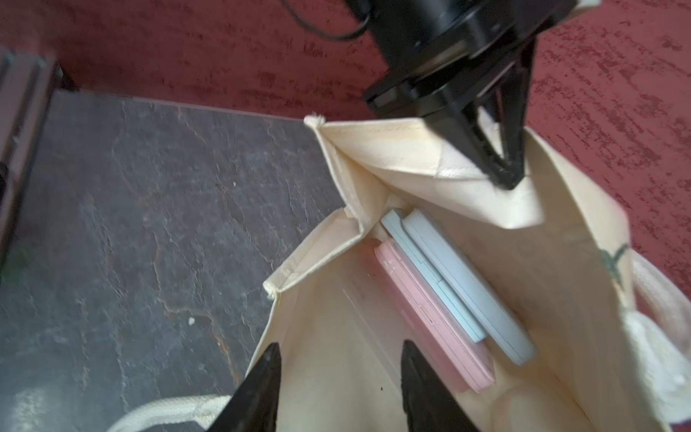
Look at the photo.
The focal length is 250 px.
<question>Of the two, the spot at pixel x=74, y=316 and the pink case seen at x=430, y=306, which one is farther back? Answer in a sentence.</question>
<answer>That would be the pink case seen at x=430, y=306.</answer>
<question>What's the z-distance of the spot at pixel x=461, y=281 from the camera, in centimeters? Tell me briefly.</question>
<answer>Maybe 31.2cm.</answer>
<question>Between the spot at pixel x=265, y=112 and the spot at pixel x=200, y=335, which is further from where the shot was taken? Answer in a sentence.</question>
<answer>That's the spot at pixel x=265, y=112.</answer>
<question>What's the z-distance of the pale blue case seen at x=472, y=295 from the camera, in centimeters? Tell me briefly.</question>
<answer>30.7cm, roughly.</answer>
